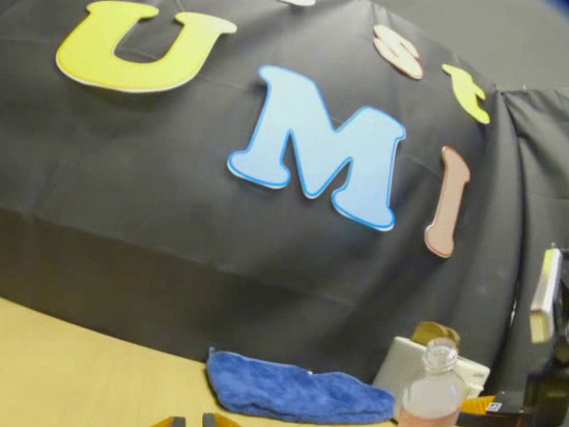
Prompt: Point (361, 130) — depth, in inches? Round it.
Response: 24 inches.

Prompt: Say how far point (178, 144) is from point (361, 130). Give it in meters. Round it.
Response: 0.33 meters.

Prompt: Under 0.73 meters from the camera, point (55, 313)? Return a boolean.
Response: True

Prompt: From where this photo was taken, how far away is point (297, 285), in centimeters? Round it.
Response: 52 centimeters.

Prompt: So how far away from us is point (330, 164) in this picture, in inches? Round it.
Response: 22 inches.

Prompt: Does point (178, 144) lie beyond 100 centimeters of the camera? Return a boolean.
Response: False

